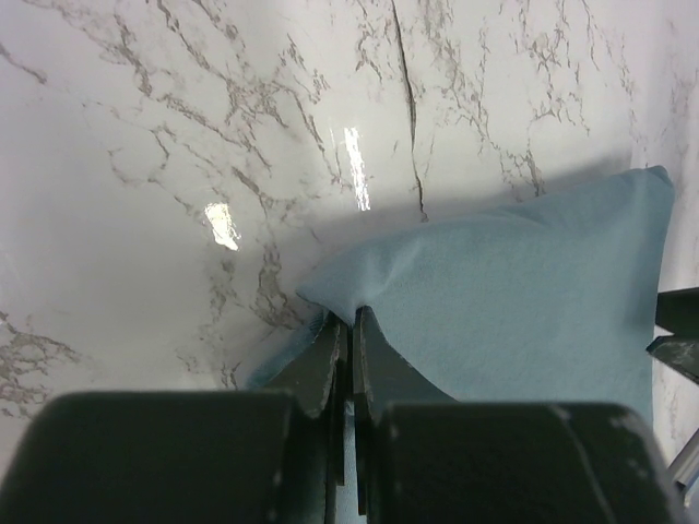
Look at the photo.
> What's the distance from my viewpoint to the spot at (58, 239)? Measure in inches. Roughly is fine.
4 inches
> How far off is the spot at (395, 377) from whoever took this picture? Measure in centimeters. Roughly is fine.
9 centimeters
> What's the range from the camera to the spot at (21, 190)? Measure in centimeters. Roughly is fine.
10 centimeters
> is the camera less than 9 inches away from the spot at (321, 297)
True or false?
true
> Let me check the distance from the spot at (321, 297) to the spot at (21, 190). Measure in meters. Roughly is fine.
0.09 meters
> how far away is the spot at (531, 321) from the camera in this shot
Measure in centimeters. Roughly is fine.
21 centimeters
